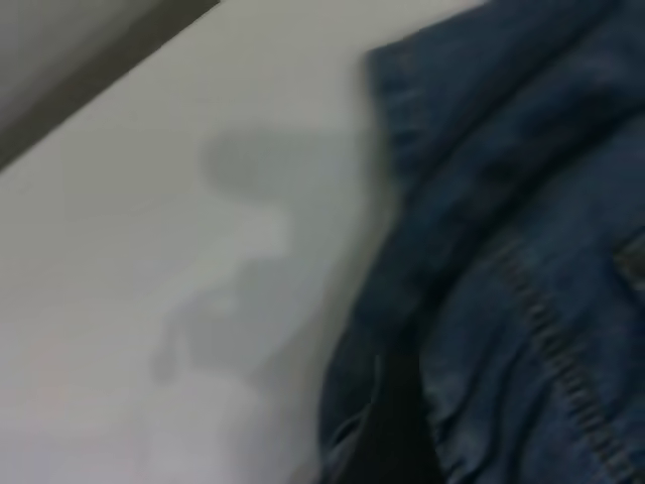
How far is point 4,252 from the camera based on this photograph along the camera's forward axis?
276 millimetres

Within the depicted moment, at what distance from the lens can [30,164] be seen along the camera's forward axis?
0.275 m

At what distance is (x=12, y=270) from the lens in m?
0.275
